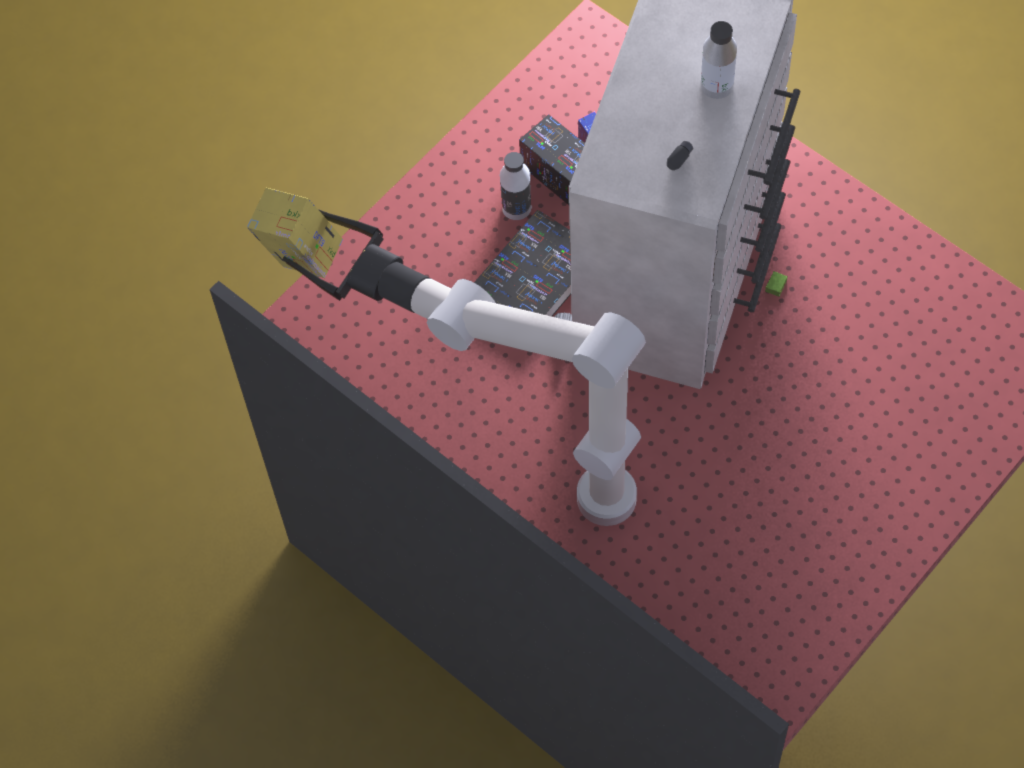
Seen from the camera, which is farther off, the bottle near column 719, row 61 or the box near column 551, row 155?
The box is the more distant one.
Seen from the camera, which is farther off, the plug near column 679, row 155 or the block near column 776, row 283?
The block is the more distant one.
Seen from the camera, which is farther off, the point at column 898, row 655 or the point at column 610, row 502?
The point at column 898, row 655 is the more distant one.
Seen from the camera, which is farther off, the point at column 777, row 48 or the point at column 819, row 736?
The point at column 819, row 736 is the more distant one.
Seen from the camera, which is farther off, the point at column 612, row 155 or the point at column 69, row 740?
The point at column 69, row 740 is the more distant one.
How far into the scene is the point at column 508, row 258, counting from the camera, in m?
The depth is 3.46 m.
